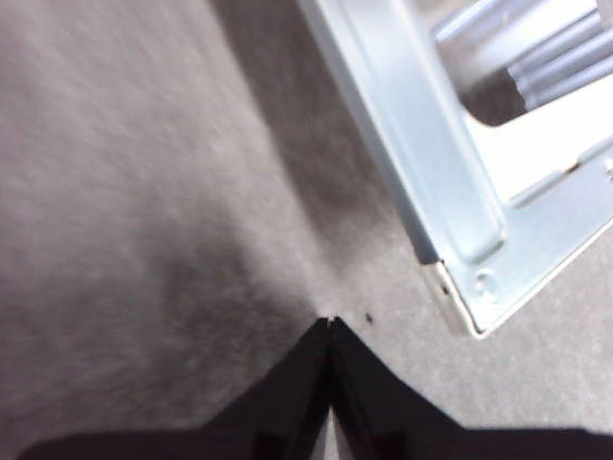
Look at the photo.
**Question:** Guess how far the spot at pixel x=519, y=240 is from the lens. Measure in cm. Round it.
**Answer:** Approximately 12 cm.

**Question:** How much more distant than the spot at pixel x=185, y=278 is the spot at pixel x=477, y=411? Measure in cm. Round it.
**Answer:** Approximately 4 cm.

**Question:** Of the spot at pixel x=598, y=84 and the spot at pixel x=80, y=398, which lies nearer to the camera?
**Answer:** The spot at pixel x=80, y=398.

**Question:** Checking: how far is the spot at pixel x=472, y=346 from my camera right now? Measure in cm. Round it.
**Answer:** Approximately 18 cm.

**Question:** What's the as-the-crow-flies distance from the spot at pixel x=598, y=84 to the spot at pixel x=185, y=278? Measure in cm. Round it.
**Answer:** Approximately 15 cm.

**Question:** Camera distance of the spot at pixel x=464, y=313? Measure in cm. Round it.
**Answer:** Approximately 11 cm.

